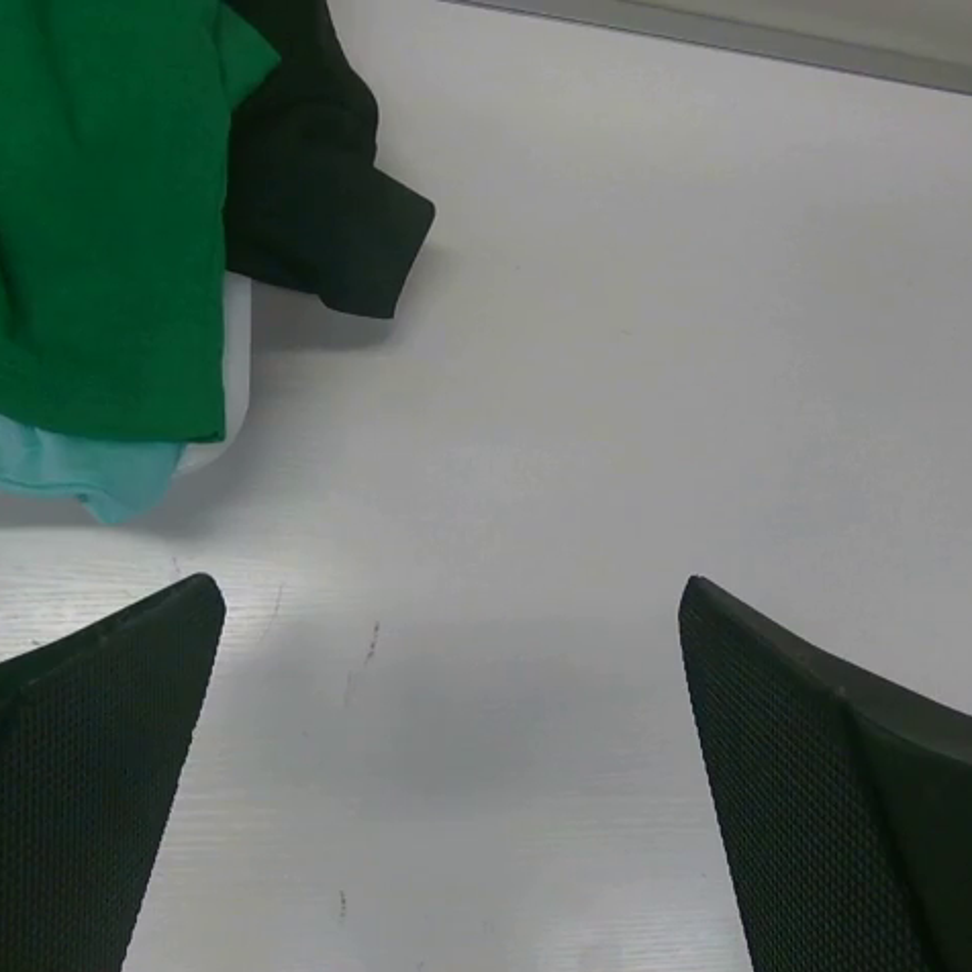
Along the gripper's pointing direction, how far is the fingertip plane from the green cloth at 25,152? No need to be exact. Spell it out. Eighteen centimetres.
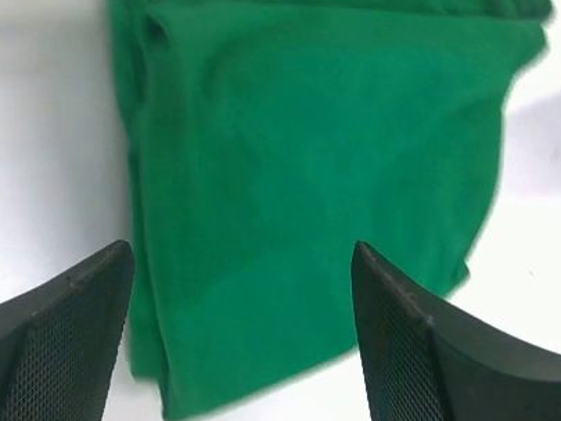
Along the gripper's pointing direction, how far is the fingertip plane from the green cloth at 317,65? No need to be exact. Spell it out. Nine centimetres.
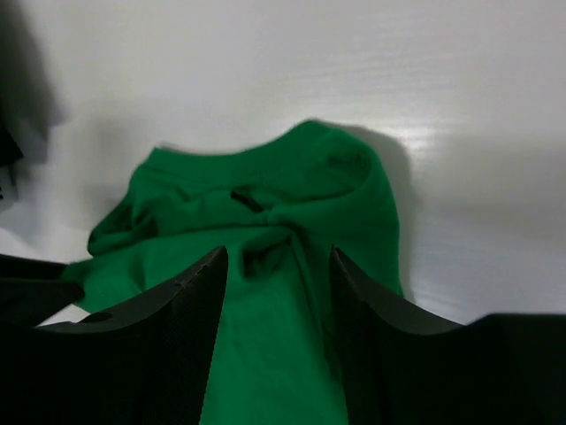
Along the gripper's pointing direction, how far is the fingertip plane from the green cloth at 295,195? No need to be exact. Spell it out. Five centimetres.
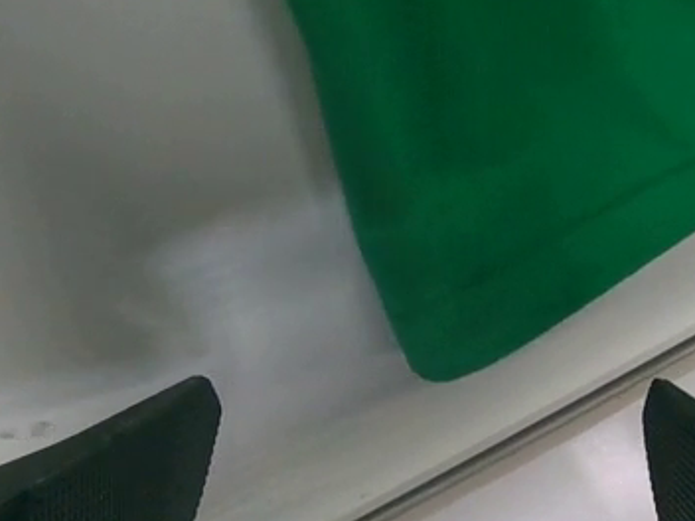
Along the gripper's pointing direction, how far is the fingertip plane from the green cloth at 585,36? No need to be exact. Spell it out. Five centimetres.
